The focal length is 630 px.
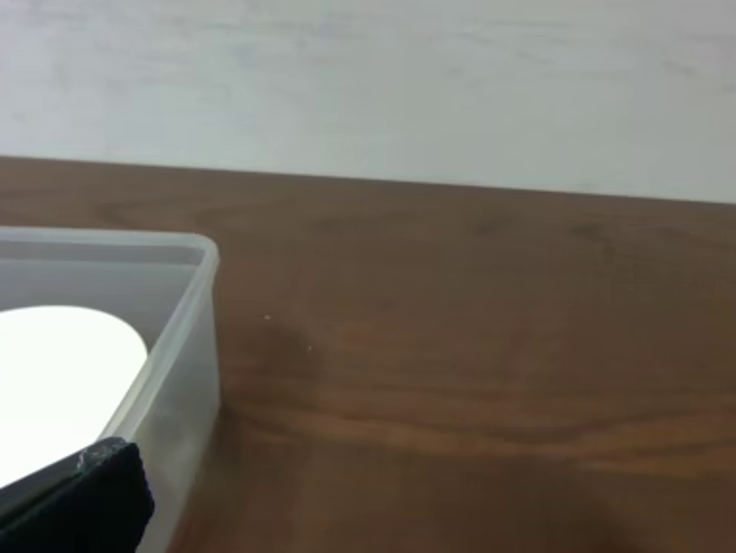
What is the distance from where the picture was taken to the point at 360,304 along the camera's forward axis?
1.440 feet

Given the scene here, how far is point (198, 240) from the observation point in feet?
1.018

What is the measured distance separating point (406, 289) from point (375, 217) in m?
0.117

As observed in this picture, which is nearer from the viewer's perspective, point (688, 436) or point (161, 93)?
point (688, 436)

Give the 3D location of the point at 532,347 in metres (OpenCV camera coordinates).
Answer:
(0.106, 0.045, 0.393)

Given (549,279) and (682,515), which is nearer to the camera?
(682,515)

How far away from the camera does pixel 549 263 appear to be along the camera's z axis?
1.573 ft

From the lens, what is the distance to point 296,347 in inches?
15.78

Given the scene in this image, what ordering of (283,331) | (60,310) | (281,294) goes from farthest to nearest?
1. (281,294)
2. (283,331)
3. (60,310)

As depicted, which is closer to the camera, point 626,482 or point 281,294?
point 626,482

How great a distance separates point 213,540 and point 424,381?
14.2 cm

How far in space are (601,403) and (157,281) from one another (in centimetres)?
24.8

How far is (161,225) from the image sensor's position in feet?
1.794

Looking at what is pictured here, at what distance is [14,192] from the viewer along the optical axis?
603mm

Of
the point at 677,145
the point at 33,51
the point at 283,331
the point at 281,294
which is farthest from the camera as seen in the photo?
the point at 33,51

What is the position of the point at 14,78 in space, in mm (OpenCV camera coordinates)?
(-328, -186, 621)

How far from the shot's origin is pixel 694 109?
1.729 feet

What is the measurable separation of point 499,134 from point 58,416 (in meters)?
0.422

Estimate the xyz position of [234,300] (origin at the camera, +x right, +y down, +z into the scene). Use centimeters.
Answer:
(-9.1, 1.7, 44.7)

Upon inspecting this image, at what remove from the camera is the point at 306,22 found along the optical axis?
546 mm

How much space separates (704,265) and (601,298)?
10.7 centimetres

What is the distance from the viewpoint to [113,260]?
315mm
